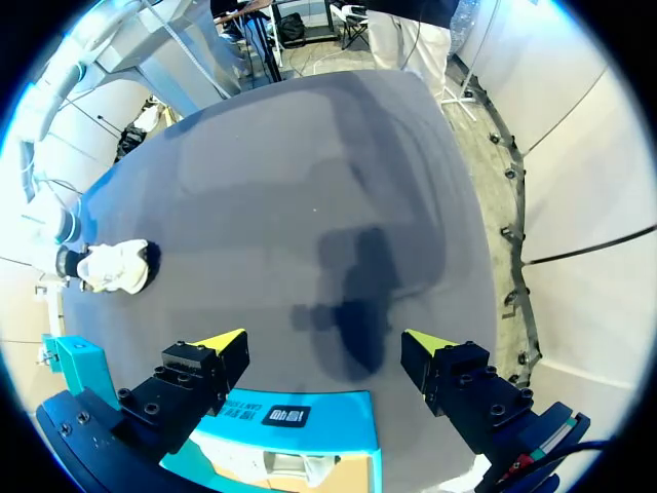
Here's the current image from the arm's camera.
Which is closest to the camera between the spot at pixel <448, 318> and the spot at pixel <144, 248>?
The spot at pixel <448, 318> sits closer.

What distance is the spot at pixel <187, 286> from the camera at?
Depth: 337 mm.

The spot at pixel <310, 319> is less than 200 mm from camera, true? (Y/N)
N

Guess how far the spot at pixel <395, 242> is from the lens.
About 313 mm from the camera.

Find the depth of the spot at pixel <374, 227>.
Estimated at 320 mm.

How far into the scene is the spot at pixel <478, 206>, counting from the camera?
I'd say 308 mm.

